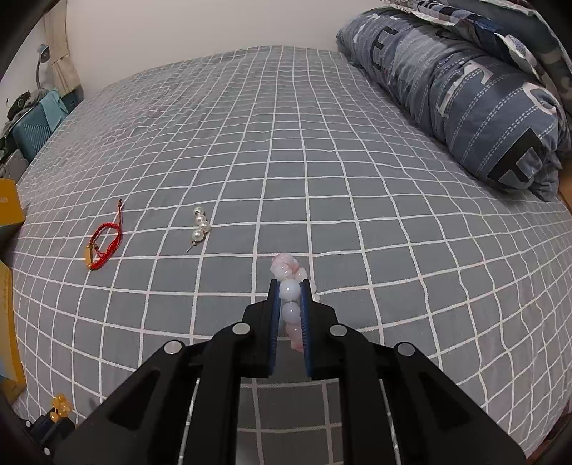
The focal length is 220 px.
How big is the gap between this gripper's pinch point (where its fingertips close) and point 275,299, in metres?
0.031

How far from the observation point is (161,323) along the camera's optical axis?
147 mm

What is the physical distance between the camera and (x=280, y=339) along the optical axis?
14.9cm

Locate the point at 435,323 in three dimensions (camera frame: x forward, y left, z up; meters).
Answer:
(0.147, -0.123, -0.077)

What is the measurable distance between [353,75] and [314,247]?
27.11 inches

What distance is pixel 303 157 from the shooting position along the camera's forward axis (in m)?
0.291

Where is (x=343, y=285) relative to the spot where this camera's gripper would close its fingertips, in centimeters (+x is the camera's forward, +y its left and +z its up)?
(4.4, -4.1, -0.7)

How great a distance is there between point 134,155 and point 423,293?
47.9 centimetres

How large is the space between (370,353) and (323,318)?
0.091 feet

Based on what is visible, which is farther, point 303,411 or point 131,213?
point 131,213

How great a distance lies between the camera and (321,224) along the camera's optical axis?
0.214m

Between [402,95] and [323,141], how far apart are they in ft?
1.024

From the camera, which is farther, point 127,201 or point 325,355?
point 127,201

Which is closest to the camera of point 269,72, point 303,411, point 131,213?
point 303,411

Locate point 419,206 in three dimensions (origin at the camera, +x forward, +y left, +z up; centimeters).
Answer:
(22.7, -15.1, 3.1)

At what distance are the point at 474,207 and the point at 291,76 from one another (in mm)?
615

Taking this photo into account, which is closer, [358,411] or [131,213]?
[358,411]

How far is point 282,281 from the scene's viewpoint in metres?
0.119

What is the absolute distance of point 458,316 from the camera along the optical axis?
0.478 feet

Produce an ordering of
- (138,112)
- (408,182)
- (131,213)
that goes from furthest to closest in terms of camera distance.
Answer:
(138,112), (408,182), (131,213)

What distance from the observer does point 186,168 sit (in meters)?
0.280

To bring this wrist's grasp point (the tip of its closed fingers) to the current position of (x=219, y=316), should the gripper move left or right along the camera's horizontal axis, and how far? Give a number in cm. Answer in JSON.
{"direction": "left", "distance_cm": 5.8}

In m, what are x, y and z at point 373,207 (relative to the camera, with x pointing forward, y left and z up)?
(0.228, -0.089, 0.027)

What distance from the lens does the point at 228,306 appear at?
0.533 ft

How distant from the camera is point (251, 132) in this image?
13.70 inches

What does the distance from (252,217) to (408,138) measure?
1.155 ft

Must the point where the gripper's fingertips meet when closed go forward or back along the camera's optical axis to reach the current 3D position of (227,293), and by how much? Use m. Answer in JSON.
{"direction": "forward", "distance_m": 0.040}
